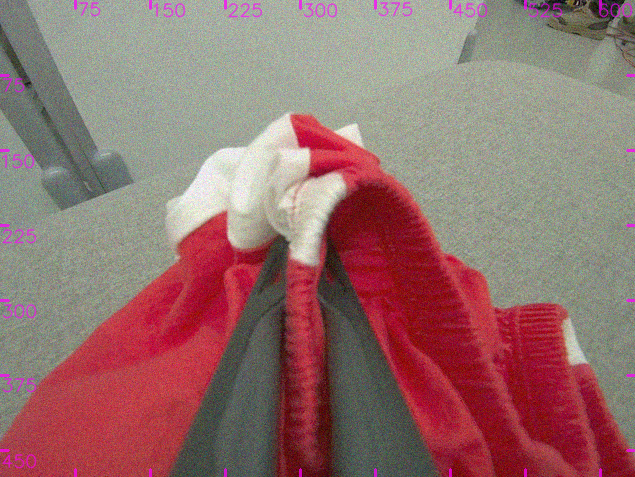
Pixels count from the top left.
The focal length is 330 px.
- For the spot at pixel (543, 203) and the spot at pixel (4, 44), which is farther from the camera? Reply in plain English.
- Of the spot at pixel (543, 203) and the spot at pixel (4, 44), the one farther from the camera is the spot at pixel (4, 44).
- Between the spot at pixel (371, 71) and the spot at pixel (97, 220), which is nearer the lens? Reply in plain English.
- Depth-wise, of the spot at pixel (97, 220) and the spot at pixel (371, 71), the nearer is the spot at pixel (97, 220).
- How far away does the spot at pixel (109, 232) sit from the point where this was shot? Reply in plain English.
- The camera depth at the spot at pixel (109, 232) is 0.192 m.
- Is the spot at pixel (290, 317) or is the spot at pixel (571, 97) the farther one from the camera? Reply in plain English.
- Measured from the camera, the farther of the spot at pixel (290, 317) and the spot at pixel (571, 97) is the spot at pixel (571, 97).
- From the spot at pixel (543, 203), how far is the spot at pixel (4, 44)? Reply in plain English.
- The real-world distance between the spot at pixel (543, 203) and the spot at pixel (4, 44) is approximately 0.540 m.
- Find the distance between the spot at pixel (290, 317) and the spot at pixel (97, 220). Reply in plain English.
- From the spot at pixel (290, 317) to the spot at pixel (97, 220) it is 0.190 m.
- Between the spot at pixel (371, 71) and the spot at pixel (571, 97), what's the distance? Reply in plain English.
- As the crow flies, the spot at pixel (371, 71) to the spot at pixel (571, 97) is 0.444 m.
